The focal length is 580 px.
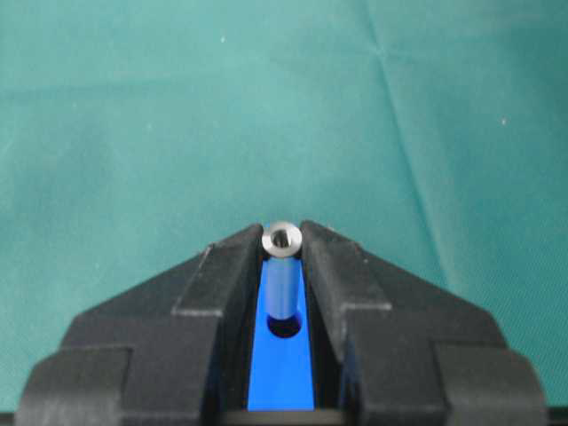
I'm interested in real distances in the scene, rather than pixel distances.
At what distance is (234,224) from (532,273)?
13.0 cm

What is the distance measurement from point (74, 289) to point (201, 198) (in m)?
0.07

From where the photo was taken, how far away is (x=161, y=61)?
28.8 centimetres

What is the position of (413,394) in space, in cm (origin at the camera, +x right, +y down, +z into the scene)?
(1.7, 2.2, 7.3)

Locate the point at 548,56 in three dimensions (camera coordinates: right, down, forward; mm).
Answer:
(135, -83, 291)

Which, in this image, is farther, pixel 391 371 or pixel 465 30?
pixel 465 30

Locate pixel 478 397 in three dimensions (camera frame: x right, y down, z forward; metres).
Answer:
(0.025, 0.022, 0.072)

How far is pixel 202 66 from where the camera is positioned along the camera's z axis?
28.6 cm

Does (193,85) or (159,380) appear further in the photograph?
(193,85)

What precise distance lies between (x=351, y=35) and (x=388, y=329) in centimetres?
23.7

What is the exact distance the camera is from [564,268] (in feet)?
0.82

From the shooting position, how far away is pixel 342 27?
0.973 ft

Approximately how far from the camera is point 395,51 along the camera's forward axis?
0.952 feet

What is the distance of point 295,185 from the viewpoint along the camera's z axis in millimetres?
262

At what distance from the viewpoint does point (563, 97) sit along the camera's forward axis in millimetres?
281

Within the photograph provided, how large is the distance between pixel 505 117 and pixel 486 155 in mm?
24

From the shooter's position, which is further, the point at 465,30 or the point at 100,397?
the point at 465,30

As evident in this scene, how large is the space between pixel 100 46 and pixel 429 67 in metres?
0.17

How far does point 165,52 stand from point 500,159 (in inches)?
6.75

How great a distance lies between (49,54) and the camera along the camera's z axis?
0.958 ft

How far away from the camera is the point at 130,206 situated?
259 mm
